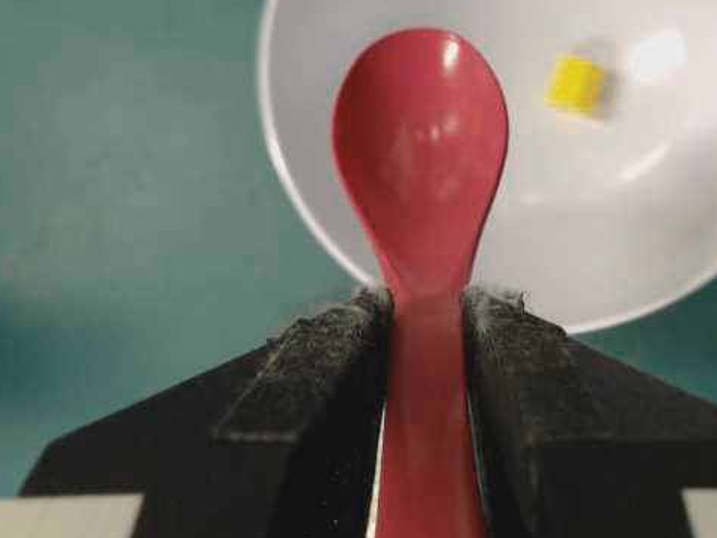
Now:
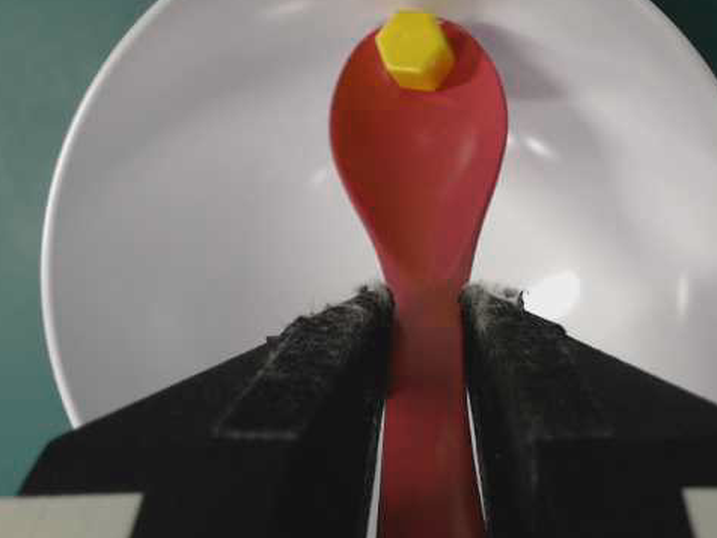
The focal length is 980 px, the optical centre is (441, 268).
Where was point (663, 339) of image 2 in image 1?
out of view
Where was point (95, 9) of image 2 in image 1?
out of view
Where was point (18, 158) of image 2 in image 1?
out of view
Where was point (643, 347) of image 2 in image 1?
out of view
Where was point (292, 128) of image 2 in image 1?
out of view
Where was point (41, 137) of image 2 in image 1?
out of view
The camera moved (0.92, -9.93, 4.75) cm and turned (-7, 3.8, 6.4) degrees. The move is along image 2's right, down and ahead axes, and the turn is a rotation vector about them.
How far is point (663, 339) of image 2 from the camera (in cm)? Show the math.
Same point in image 1: out of view, so can't triangulate
Depth by eye ~ 21.8 cm
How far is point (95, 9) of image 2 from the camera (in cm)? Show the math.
Same point in image 1: out of view, so can't triangulate
Depth by eye ~ 27.2 cm
